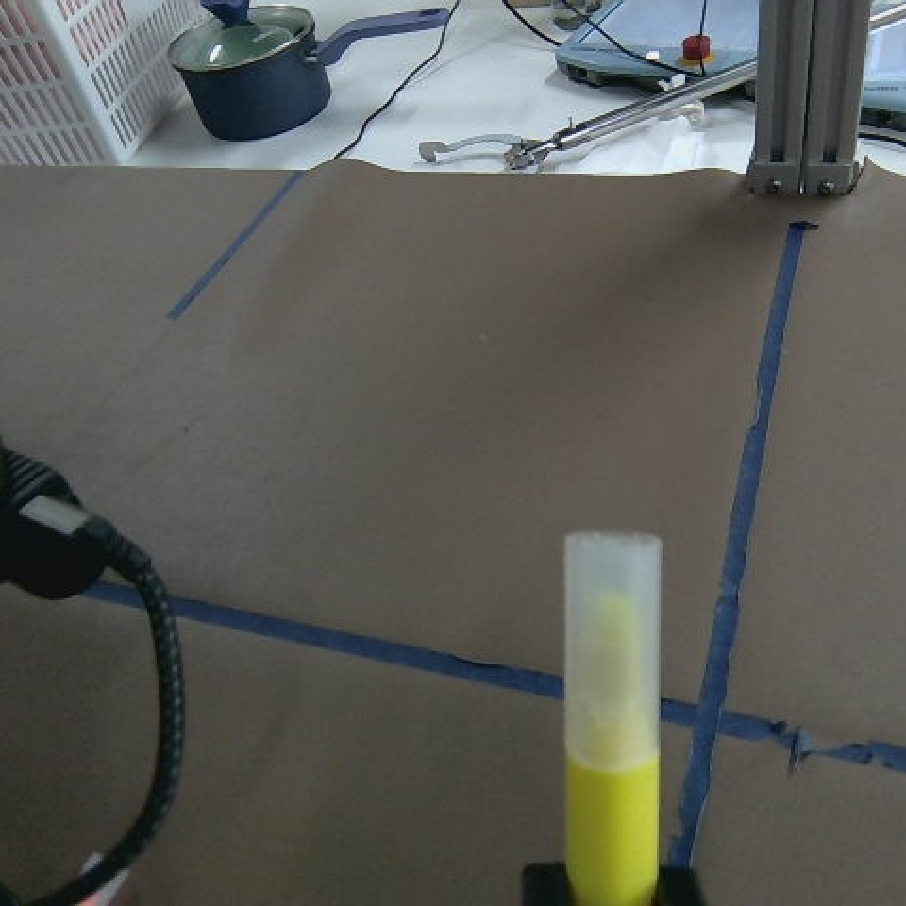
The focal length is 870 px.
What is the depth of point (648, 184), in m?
0.616
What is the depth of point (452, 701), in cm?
36.5
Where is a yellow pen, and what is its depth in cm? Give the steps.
Position in the image: (614, 570)
Edges: (565, 719), (657, 719)
Size in the image = 657 - 565 = 92 px
Real size ≈ 1.5 cm
Distance from the camera = focal length * real size / size in the image = 870 * 1.5 / 92 = 14.2 cm
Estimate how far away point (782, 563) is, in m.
0.385
